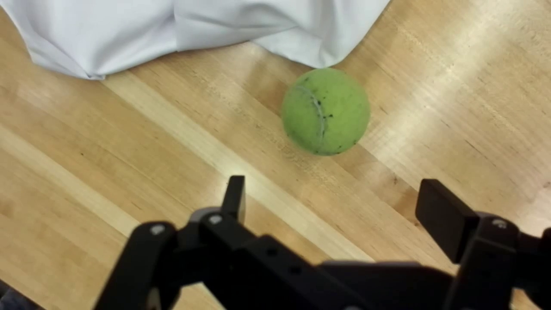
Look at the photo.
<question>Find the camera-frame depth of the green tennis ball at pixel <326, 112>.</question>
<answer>Around 8.0 in.</answer>
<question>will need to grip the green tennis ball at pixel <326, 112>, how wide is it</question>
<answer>Around 2.4 in.</answer>
